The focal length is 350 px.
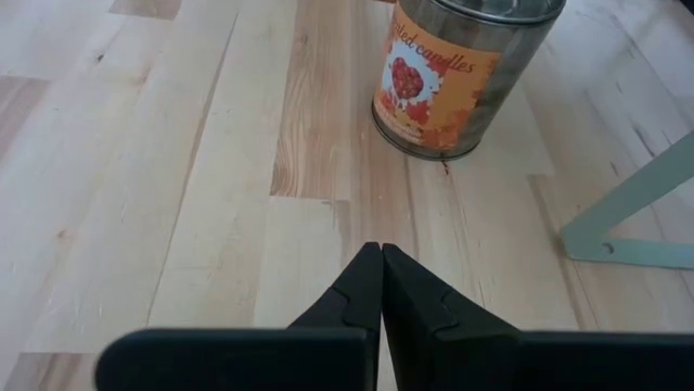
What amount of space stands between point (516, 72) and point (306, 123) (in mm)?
118

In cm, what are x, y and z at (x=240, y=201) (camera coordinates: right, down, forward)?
(-5.5, 0.2, 18.1)

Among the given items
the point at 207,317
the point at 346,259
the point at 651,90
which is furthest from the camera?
the point at 651,90

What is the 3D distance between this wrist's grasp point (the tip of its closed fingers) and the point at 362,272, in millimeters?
29

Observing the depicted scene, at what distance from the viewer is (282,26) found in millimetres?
266

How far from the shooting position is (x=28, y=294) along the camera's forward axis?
0.14 meters

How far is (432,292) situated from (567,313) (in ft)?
0.45

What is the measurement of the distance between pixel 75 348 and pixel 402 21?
203 millimetres

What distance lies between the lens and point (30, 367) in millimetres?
132

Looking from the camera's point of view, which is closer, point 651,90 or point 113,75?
point 113,75

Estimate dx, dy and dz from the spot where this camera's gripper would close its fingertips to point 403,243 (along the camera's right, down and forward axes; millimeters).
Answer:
(17, 4, 70)

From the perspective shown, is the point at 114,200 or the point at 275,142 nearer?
the point at 114,200

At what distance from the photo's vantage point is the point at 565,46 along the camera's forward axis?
0.987ft

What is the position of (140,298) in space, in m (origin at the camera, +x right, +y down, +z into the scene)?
(-0.088, 0.042, 0.150)

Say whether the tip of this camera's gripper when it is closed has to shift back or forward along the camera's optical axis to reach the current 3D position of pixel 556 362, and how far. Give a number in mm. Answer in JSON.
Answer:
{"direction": "back", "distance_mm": 74}

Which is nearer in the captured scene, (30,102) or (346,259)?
(346,259)

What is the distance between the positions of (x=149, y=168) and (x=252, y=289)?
87 millimetres

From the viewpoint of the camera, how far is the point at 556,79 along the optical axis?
0.895ft

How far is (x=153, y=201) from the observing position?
0.17 metres

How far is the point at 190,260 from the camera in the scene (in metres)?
0.16

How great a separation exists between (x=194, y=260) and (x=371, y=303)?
0.12m

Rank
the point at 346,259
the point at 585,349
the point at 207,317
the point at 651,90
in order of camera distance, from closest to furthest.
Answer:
the point at 585,349
the point at 207,317
the point at 346,259
the point at 651,90

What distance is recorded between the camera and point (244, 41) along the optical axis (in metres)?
0.25

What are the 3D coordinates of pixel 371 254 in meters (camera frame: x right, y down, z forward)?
(0.006, 0.015, 0.093)

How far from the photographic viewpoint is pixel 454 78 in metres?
0.18

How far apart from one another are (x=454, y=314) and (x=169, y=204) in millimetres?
156

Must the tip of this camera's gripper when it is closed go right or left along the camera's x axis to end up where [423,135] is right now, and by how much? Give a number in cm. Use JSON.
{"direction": "right", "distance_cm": 3.2}
